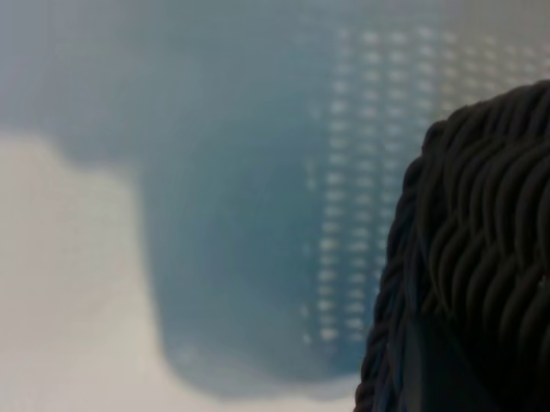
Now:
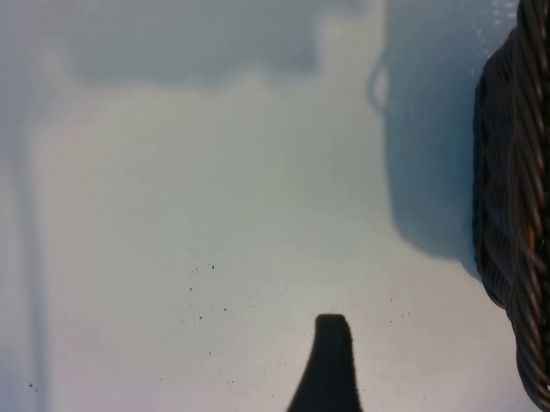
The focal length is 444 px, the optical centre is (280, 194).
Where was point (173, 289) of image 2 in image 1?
out of view
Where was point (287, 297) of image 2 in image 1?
out of view
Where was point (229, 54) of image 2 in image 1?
out of view
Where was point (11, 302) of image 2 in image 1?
out of view
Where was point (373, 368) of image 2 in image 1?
out of view
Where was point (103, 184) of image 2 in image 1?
out of view
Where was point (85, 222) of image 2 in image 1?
out of view
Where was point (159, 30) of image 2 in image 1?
out of view
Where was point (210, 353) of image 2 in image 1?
out of view
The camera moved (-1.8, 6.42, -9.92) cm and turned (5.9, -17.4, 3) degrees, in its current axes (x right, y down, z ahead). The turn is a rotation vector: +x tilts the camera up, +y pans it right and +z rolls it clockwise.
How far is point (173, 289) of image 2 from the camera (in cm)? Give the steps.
In image 1: out of view, so can't triangulate
Depth ≈ 28.4 cm
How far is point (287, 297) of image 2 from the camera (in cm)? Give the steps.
In image 1: out of view, so can't triangulate
Depth ≈ 29.0 cm
